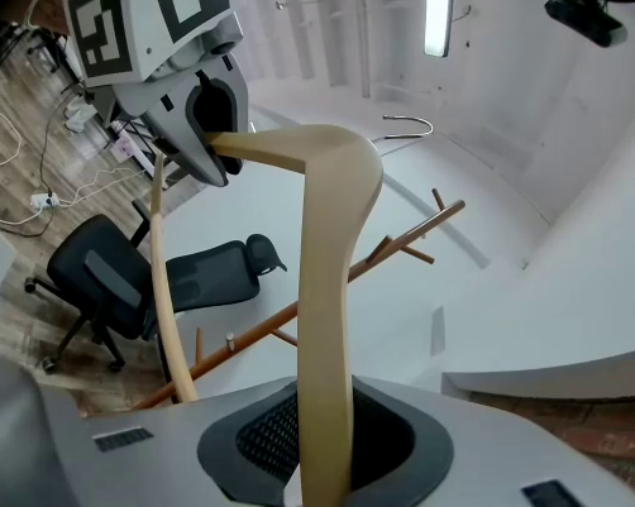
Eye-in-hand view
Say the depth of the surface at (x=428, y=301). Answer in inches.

35.3

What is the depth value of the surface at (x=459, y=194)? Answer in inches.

46.8

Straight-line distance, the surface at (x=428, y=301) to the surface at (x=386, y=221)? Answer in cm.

58.7

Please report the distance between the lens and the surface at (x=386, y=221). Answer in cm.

122.5

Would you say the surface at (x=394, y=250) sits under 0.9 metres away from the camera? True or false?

true

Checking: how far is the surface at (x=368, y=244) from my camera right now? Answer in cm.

115.9

